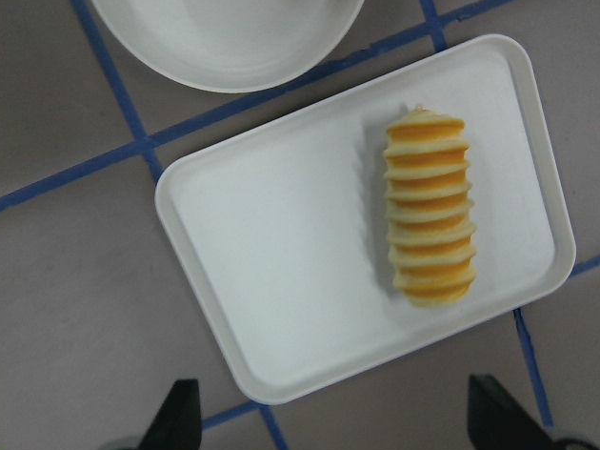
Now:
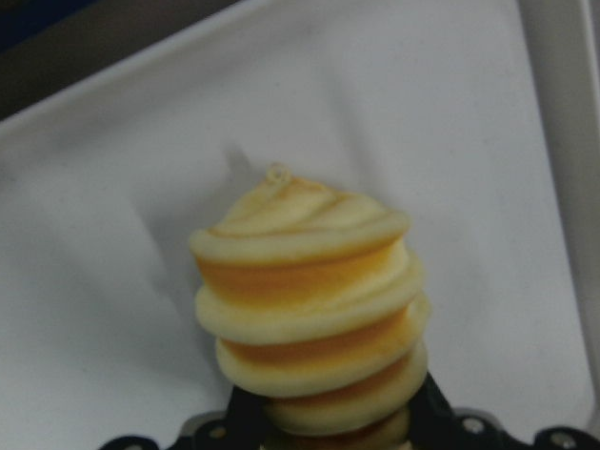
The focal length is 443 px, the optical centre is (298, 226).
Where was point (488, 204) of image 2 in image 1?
[500, 142]
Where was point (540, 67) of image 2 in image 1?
[517, 88]
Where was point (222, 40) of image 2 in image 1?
[410, 73]
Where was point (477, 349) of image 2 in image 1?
[498, 213]
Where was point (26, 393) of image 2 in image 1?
[301, 219]
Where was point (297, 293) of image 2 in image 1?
[438, 153]
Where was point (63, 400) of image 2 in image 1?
[315, 225]
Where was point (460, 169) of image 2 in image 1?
[489, 126]
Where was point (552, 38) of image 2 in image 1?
[520, 78]
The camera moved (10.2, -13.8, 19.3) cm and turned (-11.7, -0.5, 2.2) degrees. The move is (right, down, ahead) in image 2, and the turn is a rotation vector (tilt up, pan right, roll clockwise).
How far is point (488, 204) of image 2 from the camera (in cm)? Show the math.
Same point in image 1: (500, 142)
Lens distortion: small
With the camera's turn undone = (500, 142) rotated by (11.7, 0.5, -2.2) degrees = (513, 34)
Parallax in y = 34 - 204 = -170 px
Pixels from centre = 34 - 226 = -192 px
Depth = (focal length * move down - pixels from centre * move ahead) / parallax = (443 * (-13.8) - (-192) * 19.3) / (-170) = (-6113.4 - (-3705.6)) / (-170) = -2407.8 / (-170) = 14.2 cm
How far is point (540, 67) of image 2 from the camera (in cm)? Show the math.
Same point in image 1: (517, 88)
Lens distortion: small
With the camera's turn undone = (517, 88) rotated by (11.7, 0.5, -2.2) degrees = (535, -30)
Parallax in y = -30 - 67 = -97 px
Pixels from centre = -30 - 226 = -256 px
Depth = (focal length * move down - pixels from centre * move ahead) / parallax = (443 * (-13.8) - (-256) * 19.3) / (-97) = (-6113.4 - (-4940.8)) / (-97) = -1172.6 / (-97) = 12.1 cm
